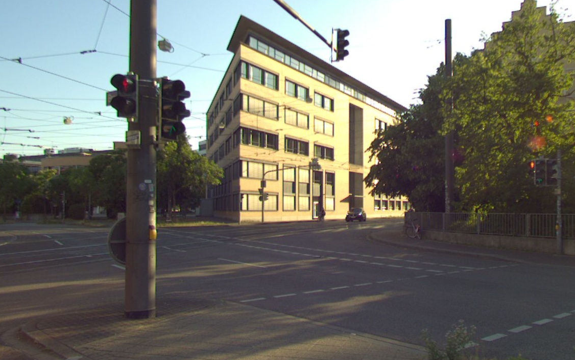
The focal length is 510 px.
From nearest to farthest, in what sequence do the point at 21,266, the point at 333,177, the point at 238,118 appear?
the point at 21,266
the point at 238,118
the point at 333,177

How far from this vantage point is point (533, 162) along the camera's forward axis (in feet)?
53.7

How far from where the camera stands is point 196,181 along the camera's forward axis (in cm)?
4883

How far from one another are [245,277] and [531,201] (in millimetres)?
11766

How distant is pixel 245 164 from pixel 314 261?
3997cm

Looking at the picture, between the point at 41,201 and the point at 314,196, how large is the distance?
40.1 meters

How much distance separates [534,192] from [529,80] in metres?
3.88

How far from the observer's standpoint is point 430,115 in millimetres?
27026

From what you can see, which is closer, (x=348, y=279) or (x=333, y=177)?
(x=348, y=279)

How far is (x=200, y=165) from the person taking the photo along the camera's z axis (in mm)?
49975

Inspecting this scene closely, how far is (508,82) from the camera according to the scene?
20.5 m

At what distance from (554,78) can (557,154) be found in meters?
2.73

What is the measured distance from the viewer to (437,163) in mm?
26129

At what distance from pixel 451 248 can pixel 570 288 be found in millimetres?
10338

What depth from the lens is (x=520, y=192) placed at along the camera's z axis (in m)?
18.0

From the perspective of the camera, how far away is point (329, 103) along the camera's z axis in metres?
74.4

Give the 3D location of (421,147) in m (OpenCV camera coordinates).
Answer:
(7.14, -1.67, 26.68)

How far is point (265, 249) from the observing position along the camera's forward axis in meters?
22.0

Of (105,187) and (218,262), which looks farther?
(105,187)

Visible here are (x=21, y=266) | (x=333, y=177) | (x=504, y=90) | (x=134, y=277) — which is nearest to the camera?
(x=134, y=277)

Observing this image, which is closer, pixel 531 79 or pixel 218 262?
pixel 218 262

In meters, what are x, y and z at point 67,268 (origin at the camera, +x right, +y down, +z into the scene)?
(-6.39, 2.52, 15.37)

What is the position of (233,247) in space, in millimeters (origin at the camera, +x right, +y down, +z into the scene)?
(-2427, 2984, 23477)
